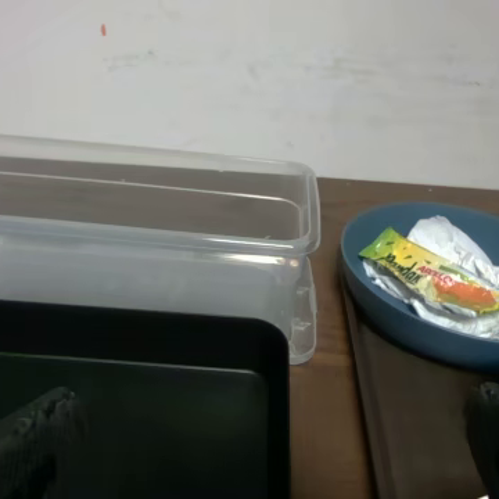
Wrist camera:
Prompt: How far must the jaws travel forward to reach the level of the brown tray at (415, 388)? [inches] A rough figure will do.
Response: 7 in

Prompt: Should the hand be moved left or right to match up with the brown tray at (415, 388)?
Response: Right

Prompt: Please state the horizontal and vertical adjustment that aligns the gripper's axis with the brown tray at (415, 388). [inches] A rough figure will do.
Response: Right 4 in / down 6 in

